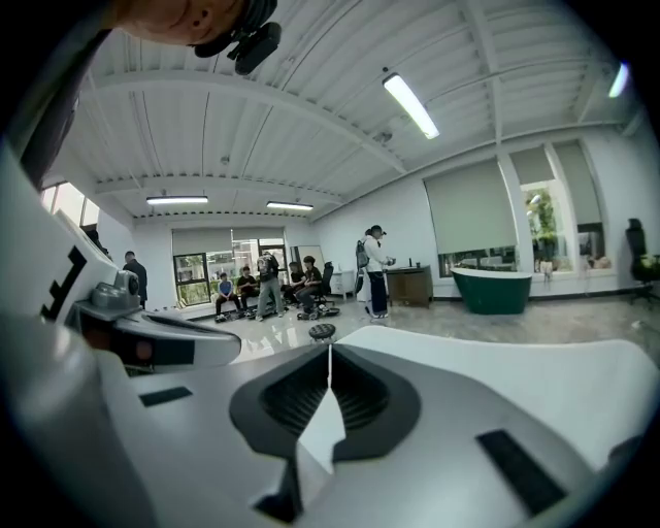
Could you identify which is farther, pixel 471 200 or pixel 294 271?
pixel 294 271

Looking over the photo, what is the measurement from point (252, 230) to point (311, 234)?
205.4 centimetres

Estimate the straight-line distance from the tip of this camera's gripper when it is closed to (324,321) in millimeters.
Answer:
2847

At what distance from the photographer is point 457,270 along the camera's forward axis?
214.4cm

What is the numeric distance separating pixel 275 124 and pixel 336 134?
886 mm

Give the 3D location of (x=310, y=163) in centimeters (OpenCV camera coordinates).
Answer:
(-40.3, -189.6, 257.6)

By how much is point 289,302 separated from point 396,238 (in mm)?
3376

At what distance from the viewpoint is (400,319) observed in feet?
7.739

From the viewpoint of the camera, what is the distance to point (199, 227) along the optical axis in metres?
3.581

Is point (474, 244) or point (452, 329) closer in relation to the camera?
point (452, 329)

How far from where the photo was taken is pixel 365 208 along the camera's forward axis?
399.4 cm

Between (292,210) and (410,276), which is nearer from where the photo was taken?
(410,276)

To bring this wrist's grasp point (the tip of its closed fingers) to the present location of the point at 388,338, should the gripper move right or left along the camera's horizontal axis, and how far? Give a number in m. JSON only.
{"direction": "right", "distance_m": 0.332}

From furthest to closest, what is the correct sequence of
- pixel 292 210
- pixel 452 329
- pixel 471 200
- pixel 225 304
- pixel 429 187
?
pixel 292 210 > pixel 225 304 > pixel 429 187 > pixel 471 200 > pixel 452 329

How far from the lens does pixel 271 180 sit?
2893 millimetres

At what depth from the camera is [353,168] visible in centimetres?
290.4

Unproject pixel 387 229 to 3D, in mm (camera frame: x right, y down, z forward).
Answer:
(1330, -877, 3625)

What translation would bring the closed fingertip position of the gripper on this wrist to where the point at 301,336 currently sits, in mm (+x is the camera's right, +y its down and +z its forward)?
(-464, 1031, 2113)

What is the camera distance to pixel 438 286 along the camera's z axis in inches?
111.89

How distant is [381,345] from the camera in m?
0.808

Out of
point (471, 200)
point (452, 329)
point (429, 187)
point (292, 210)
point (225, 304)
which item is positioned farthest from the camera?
point (292, 210)

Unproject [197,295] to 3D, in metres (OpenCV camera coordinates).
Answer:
(-3.810, 0.848, 3.539)

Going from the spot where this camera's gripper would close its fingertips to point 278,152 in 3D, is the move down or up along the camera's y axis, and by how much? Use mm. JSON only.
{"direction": "up", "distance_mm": 1873}

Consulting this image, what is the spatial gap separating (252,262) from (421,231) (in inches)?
184.96

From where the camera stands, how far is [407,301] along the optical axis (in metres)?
2.829

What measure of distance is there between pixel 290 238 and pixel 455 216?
4.579m

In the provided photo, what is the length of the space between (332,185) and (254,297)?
11.944ft
